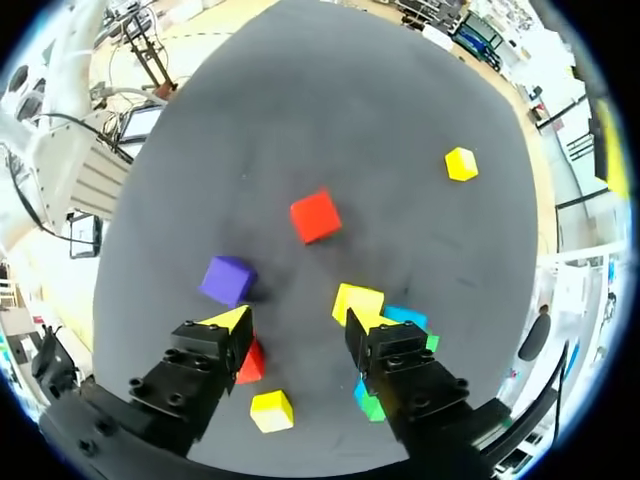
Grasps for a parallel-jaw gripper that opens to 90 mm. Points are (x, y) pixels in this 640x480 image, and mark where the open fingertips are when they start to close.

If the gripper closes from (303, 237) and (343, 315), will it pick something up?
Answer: No

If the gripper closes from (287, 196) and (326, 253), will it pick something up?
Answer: Yes

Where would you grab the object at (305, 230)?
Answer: [[283, 233], [340, 210]]

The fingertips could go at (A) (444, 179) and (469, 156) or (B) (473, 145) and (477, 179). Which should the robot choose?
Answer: A

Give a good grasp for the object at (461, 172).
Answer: [[444, 153], [470, 181]]

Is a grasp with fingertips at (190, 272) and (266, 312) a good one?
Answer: Yes

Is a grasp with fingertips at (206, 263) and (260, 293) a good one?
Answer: Yes

